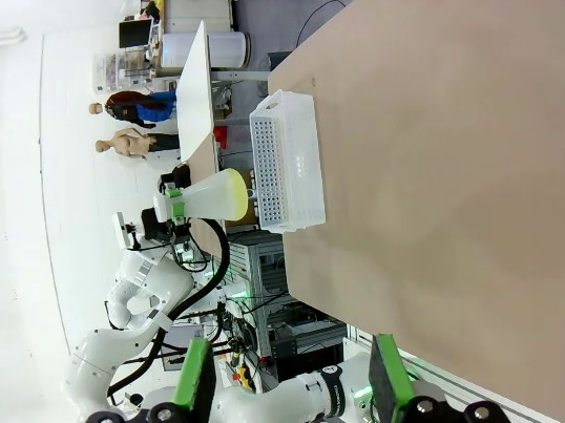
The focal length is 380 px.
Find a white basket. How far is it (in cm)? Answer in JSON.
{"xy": [278, 164], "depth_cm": 92.8}
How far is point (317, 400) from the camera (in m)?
0.81
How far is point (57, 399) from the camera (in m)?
3.49
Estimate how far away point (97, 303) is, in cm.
365.4
